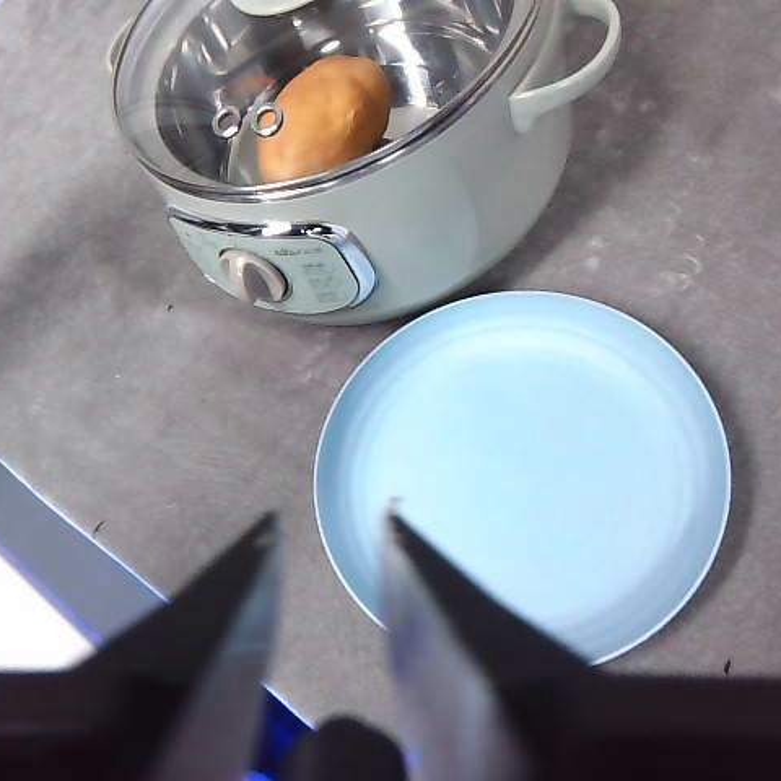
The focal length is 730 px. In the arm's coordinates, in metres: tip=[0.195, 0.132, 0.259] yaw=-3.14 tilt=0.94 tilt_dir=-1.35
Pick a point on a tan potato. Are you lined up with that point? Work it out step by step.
Tan potato: at (335, 104)
Where the gripper would land if it went straight down: (483, 713)
Offset right in the image ~ -0.039 m
Offset up in the image ~ 0.293 m
Image right, in the arm's axes = (cos(yaw), sin(yaw)) = (cos(-3.14), sin(-3.14)) = (-1.000, -0.002)
Image up, in the arm's axes = (-sin(yaw), cos(yaw)) = (0.002, -1.000)
Move = offset right * image right + offset up * image up = -0.039 * (-1.000, -0.002) + 0.293 * (0.002, -1.000) = (0.040, -0.293) m
New position = tip + move = (0.195, 0.132) + (0.040, -0.293) = (0.235, -0.161) m
Distance to move = sqrt(0.040**2 + (-0.293)**2) = 0.296 m
Lined up (within 0.02 m)? 0.296 >= 0.02, so no
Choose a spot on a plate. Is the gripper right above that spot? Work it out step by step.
Plate: at (537, 430)
Where the gripper would land if it went straight down: (483, 713)
Offset right in the image ~ 0.043 m
Offset up in the image ~ 0.133 m
Image right, in the arm's axes = (cos(yaw), sin(yaw)) = (cos(-3.14), sin(-3.14)) = (-1.000, -0.002)
Image up, in the arm's axes = (-sin(yaw), cos(yaw)) = (0.002, -1.000)
Move = offset right * image right + offset up * image up = 0.043 * (-1.000, -0.002) + 0.133 * (0.002, -1.000) = (-0.043, -0.133) m
New position = tip + move = (0.195, 0.132) + (-0.043, -0.133) = (0.152, -0.001) m
Distance to move = sqrt((-0.043)**2 + (-0.133)**2) = 0.140 m
Lined up (within 0.02 m)? 0.140 >= 0.02, so no
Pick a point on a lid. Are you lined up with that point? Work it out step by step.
Lid: at (205, 65)
Where the gripper would land if it went straight down: (483, 713)
Offset right in the image ~ -0.123 m
Offset up in the image ~ 0.361 m
Image right, in the arm's axes = (cos(yaw), sin(yaw)) = (cos(-3.14), sin(-3.14)) = (-1.000, -0.002)
Image up, in the arm's axes = (-sin(yaw), cos(yaw)) = (0.002, -1.000)
Move = offset right * image right + offset up * image up = -0.123 * (-1.000, -0.002) + 0.361 * (0.002, -1.000) = (0.124, -0.361) m
New position = tip + move = (0.195, 0.132) + (0.124, -0.361) = (0.319, -0.229) m
Distance to move = sqrt(0.124**2 + (-0.361)**2) = 0.382 m
Lined up (within 0.02 m)? 0.382 >= 0.02, so no
